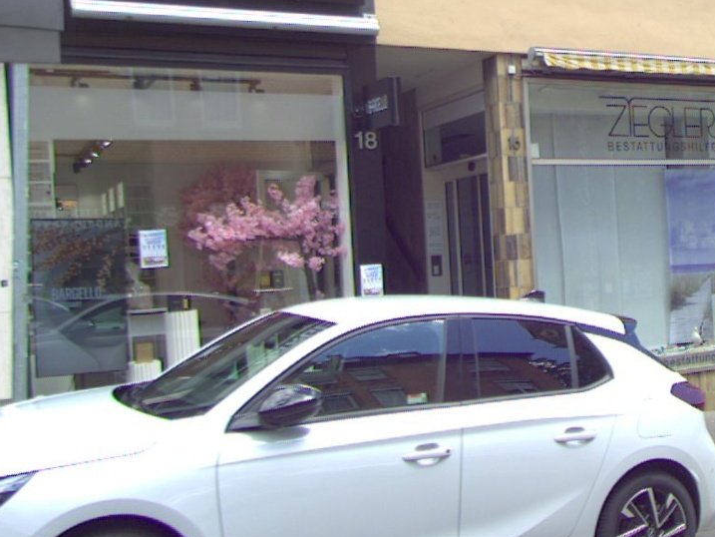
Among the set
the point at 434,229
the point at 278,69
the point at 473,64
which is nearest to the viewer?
the point at 278,69

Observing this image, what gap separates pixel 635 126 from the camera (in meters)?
11.2

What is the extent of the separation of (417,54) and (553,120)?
67.1 inches

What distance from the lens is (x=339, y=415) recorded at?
432 cm

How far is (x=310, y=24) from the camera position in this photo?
8933mm

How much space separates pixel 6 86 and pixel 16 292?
5.09ft

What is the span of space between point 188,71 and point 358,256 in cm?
219

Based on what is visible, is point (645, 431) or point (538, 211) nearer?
point (645, 431)

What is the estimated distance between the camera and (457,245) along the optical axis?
460 inches

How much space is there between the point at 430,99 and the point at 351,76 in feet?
7.36

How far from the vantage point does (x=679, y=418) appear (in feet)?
16.1

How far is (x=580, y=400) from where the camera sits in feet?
15.5

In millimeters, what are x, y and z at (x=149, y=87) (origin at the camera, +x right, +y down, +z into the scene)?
(-1974, -1693, 10069)

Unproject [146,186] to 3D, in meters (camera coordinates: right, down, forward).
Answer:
(-2.72, -1.04, 13.68)

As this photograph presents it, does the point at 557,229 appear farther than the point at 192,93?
Yes

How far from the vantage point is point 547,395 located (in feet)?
15.3

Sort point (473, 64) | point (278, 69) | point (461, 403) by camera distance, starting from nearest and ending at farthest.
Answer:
point (461, 403)
point (278, 69)
point (473, 64)

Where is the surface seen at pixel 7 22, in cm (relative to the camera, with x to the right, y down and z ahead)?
(-192, -133, 595)

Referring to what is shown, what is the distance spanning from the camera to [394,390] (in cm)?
438

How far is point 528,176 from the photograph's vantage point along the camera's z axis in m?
10.7

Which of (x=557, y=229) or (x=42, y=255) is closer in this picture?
(x=42, y=255)

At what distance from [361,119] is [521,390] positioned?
5.02 metres

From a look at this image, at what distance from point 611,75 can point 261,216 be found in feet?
13.2
